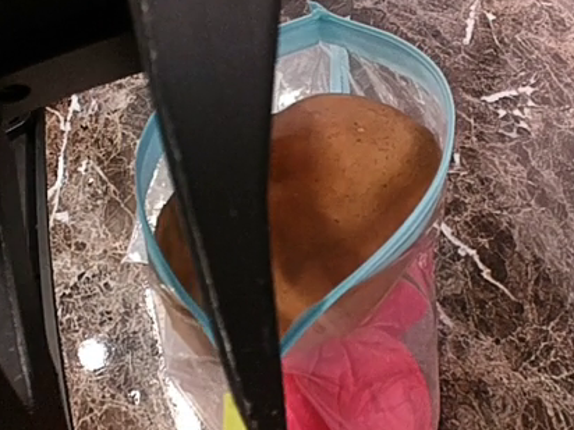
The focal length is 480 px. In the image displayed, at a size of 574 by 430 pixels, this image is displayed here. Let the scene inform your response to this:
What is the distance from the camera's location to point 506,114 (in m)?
0.274

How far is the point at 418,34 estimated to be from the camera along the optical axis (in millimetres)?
323

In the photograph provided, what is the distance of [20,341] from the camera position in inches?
2.60

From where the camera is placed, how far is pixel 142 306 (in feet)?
0.844

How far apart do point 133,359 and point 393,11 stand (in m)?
0.304

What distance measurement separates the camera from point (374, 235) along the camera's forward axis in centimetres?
10.5

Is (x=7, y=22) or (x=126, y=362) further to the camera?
(x=126, y=362)

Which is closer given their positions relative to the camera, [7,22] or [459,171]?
[7,22]

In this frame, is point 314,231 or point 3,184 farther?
point 314,231

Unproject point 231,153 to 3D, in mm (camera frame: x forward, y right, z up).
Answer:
(48, -6, 6)

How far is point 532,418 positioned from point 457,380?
1.66 inches

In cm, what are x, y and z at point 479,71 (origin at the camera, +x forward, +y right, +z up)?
(29.5, 13.1, 9.6)

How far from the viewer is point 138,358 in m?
0.242

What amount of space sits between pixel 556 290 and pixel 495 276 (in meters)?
0.034

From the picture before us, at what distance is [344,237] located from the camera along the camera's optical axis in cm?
10.5

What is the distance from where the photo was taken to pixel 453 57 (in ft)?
1.003

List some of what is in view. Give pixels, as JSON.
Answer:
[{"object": "teal zipper", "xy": [438, 185]}, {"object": "zip-top bag", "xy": [371, 299]}]

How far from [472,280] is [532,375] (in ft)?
0.188
